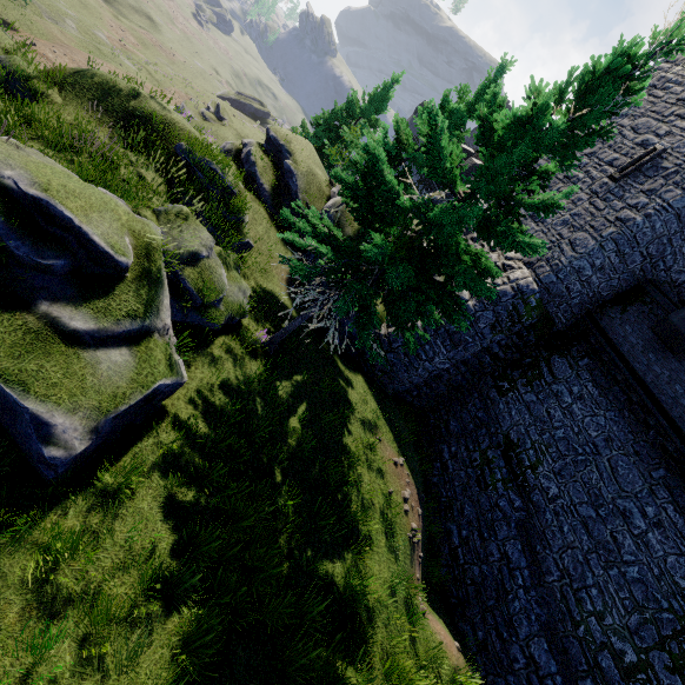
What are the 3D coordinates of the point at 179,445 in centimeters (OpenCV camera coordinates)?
(-372, 233, 867)

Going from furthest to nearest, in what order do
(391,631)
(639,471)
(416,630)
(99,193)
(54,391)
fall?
(639,471) > (416,630) > (391,631) > (99,193) > (54,391)

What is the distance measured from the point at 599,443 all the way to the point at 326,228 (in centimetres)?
1322

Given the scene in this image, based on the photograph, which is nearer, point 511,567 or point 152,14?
point 511,567

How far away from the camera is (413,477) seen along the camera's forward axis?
14580 millimetres

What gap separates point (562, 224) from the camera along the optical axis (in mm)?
16867

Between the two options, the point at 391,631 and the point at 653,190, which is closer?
the point at 391,631

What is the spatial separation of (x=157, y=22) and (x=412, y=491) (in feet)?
307

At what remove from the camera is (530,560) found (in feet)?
47.1

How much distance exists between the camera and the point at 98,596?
6109 millimetres

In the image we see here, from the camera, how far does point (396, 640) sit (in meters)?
9.01

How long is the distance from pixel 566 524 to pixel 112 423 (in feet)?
50.6

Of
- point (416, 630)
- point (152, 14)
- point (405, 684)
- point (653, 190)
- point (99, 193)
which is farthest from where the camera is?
point (152, 14)

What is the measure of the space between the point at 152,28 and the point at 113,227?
85293mm

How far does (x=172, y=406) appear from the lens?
9223 mm

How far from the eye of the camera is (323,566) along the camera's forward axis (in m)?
9.22

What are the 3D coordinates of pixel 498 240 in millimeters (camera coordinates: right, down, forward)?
(3778, -2481, 9041)

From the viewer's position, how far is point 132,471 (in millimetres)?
7644

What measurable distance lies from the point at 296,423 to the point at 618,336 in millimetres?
13719

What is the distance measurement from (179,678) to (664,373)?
16903 millimetres

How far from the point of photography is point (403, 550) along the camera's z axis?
11825 millimetres

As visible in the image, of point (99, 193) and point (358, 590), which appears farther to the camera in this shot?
point (358, 590)

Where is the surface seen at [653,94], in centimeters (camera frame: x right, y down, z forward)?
(1465, -1169, 1731)
